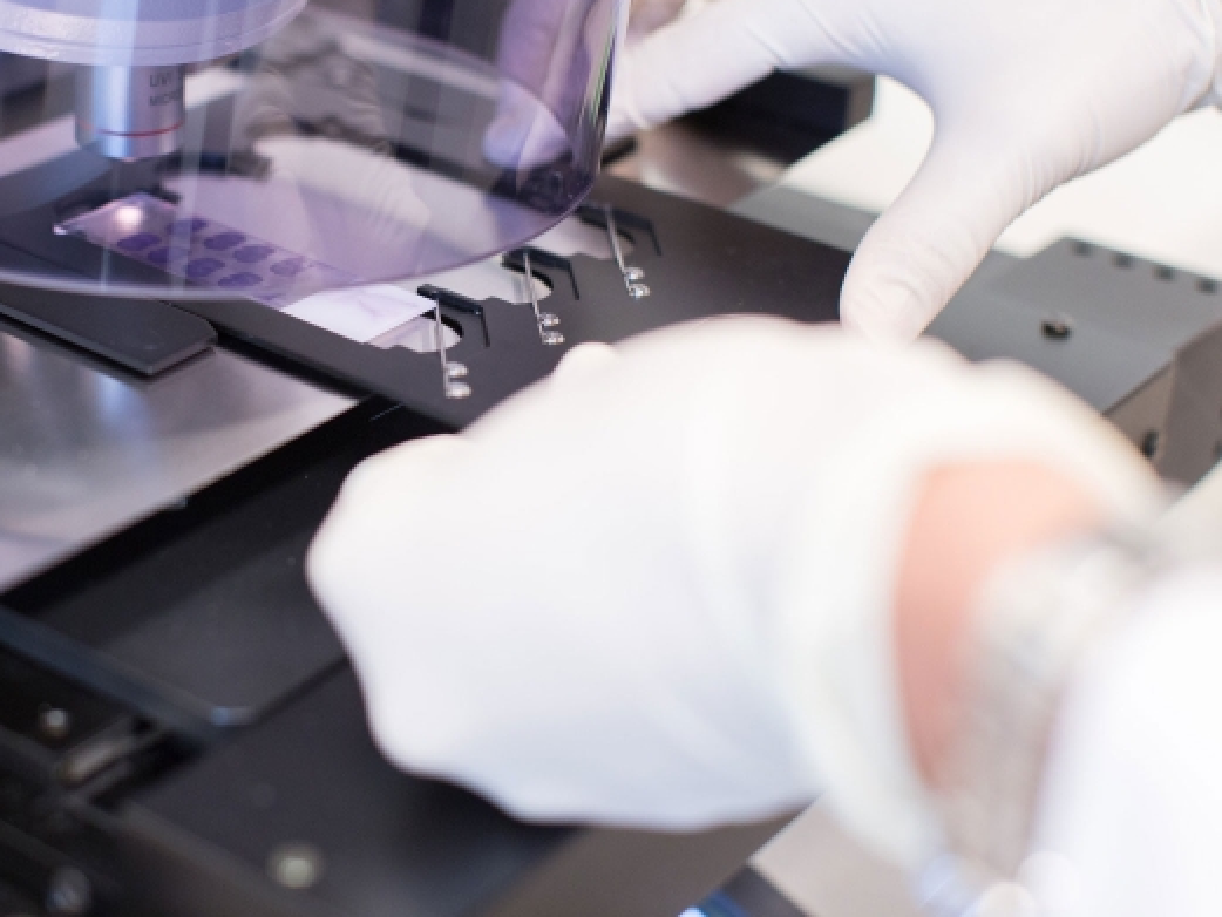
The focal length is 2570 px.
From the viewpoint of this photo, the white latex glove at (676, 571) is 15 in away.
